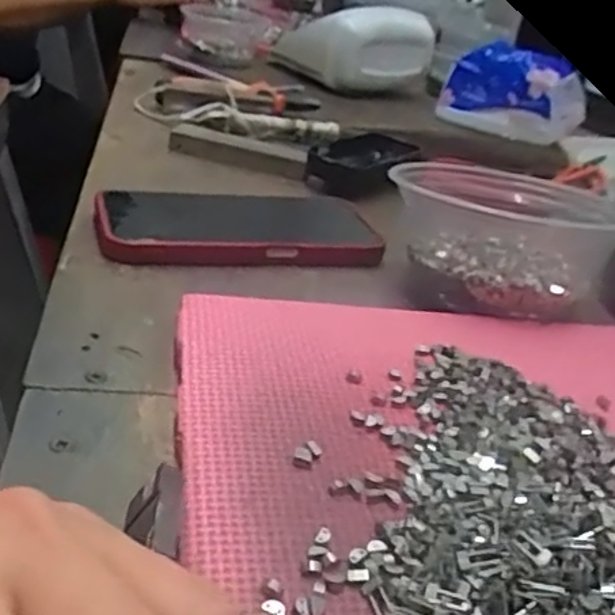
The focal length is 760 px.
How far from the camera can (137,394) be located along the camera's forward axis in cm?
31.0

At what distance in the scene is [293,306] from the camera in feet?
1.219

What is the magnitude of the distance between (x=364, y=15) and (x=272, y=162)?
15.53 inches

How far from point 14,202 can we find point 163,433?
681 millimetres

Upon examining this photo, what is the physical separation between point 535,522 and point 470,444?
0.043m

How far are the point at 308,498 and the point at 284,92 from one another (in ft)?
1.826

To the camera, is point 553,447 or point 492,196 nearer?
point 553,447

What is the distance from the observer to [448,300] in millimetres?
402

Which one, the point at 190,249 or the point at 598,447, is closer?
the point at 598,447

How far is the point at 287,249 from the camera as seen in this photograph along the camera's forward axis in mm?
439

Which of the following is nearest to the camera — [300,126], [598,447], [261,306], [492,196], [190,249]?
[598,447]

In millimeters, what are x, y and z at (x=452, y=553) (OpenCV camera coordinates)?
(45, 75, 232)

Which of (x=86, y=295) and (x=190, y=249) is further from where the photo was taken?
(x=190, y=249)

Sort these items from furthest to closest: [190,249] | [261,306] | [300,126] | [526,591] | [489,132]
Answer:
[489,132], [300,126], [190,249], [261,306], [526,591]

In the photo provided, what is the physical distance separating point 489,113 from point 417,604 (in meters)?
0.679

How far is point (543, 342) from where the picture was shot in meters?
0.407

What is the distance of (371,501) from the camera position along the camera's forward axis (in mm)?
253

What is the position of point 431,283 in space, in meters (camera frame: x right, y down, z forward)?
(0.067, -0.013, 0.410)

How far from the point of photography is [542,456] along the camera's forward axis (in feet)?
0.897

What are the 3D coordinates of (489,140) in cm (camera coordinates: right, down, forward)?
(18.4, -16.9, 77.1)

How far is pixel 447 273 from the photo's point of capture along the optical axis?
0.403 meters

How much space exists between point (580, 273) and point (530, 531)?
22.9cm

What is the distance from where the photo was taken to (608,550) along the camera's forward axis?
9.39 inches
